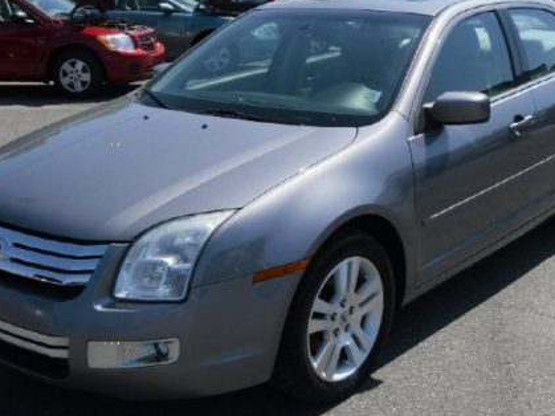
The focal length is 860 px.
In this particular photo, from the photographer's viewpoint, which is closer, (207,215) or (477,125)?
(207,215)

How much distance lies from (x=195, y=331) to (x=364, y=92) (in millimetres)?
1548

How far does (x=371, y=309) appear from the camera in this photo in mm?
3638

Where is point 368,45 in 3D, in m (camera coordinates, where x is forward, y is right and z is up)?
(4.21, 0.45, 0.79)

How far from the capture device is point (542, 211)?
4.88m

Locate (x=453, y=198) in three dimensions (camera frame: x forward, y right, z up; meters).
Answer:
(3.98, 0.81, 0.05)

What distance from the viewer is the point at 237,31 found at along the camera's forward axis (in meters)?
4.79

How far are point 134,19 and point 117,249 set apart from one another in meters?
11.2

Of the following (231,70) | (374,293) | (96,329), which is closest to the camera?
(96,329)

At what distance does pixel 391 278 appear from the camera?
3696mm

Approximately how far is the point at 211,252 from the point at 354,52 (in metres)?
1.64

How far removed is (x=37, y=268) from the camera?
306 cm

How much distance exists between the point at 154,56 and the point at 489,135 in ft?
26.7

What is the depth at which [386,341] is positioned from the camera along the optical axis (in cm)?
381

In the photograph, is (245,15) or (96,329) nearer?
(96,329)

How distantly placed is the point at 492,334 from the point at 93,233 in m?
2.12

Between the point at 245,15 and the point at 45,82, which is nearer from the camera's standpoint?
the point at 245,15

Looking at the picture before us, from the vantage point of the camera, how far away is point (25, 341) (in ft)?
10.0

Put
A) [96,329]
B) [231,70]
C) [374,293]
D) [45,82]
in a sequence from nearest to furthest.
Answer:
[96,329]
[374,293]
[231,70]
[45,82]

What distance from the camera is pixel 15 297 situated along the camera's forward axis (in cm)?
306

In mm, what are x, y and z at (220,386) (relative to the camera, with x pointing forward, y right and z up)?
(3110, -205, -641)

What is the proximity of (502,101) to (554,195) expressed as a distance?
843mm

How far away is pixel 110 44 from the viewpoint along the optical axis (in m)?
11.3
